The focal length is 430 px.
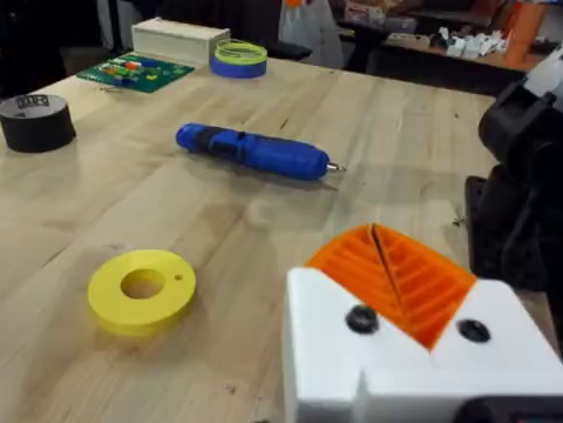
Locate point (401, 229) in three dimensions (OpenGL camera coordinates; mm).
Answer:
(135, -21, -487)

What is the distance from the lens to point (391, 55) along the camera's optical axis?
1808 mm

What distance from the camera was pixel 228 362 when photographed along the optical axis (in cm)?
32.4

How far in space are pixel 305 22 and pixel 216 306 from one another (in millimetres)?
1418

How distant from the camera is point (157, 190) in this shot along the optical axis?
0.505 m

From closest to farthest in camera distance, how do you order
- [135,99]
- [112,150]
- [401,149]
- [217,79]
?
[112,150]
[401,149]
[135,99]
[217,79]

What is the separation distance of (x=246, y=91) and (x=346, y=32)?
3.673 feet

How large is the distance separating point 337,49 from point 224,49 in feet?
3.061

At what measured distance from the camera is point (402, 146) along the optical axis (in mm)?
668

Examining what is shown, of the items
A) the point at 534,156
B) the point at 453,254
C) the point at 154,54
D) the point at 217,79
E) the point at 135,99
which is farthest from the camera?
the point at 154,54

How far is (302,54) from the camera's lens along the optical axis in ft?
4.516

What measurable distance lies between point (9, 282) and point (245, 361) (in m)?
0.221

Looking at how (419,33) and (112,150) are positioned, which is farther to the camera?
(419,33)

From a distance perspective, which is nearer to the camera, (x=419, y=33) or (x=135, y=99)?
(x=135, y=99)

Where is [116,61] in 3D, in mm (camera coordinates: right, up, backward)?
(-331, 300, -849)

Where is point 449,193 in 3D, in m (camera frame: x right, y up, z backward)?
(0.219, 0.024, -0.563)

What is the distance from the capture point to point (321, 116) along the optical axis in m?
0.736

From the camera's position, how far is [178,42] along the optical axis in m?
0.901

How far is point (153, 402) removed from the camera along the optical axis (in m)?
0.292

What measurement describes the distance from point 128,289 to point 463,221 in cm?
38.2

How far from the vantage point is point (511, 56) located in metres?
1.594

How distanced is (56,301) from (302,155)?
1.020 feet

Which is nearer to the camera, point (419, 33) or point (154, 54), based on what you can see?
point (154, 54)
